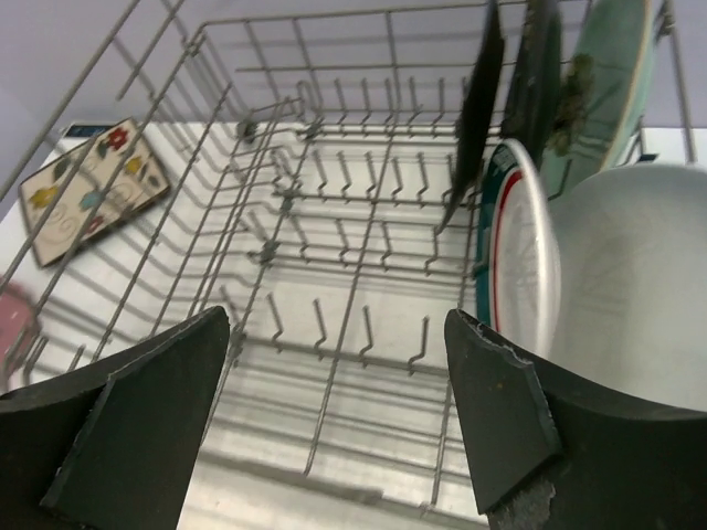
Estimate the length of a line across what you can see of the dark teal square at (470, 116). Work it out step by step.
True span ≈ 2.4 cm
Edge pixels: (459, 114), (490, 120)
Span in the image = √((490 − 459)² + (120 − 114)²) = 32 px
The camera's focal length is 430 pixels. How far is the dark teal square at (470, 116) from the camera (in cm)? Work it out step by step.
Depth = focal length × true span / span in the image = 430 × 2.4 / 32 = 32.2 cm
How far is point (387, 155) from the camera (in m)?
0.530
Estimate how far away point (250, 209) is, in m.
0.563
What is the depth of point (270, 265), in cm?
50.7
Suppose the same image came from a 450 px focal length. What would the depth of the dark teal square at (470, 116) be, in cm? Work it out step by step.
Depth = focal length × true span / span in the image = 450 × 2.4 / 32 = 33.8 cm
